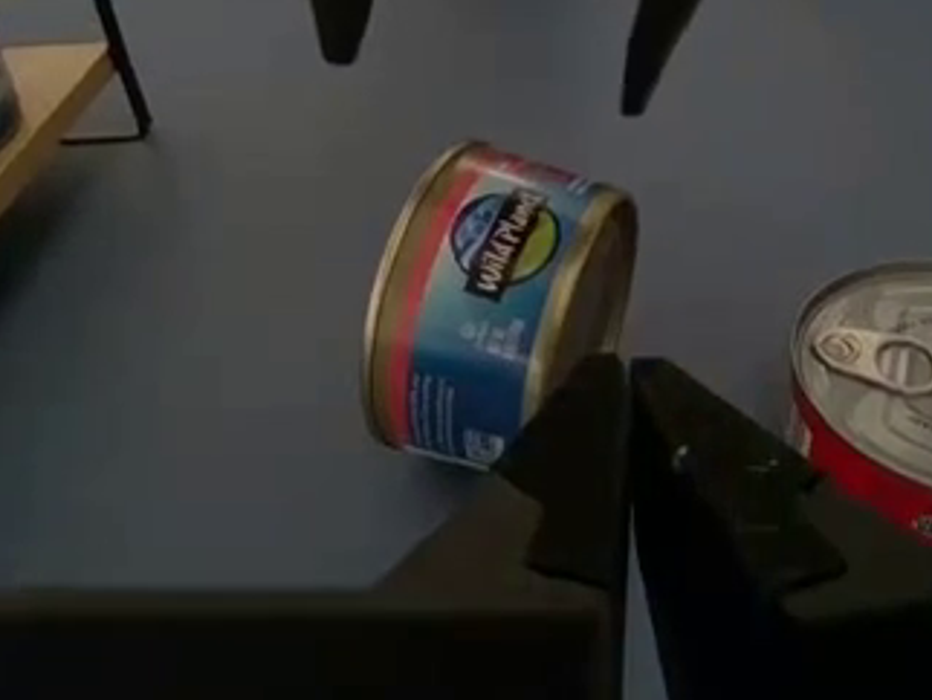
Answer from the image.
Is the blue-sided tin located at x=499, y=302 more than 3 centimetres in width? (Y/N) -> Y
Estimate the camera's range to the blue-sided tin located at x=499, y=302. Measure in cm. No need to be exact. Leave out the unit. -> 21
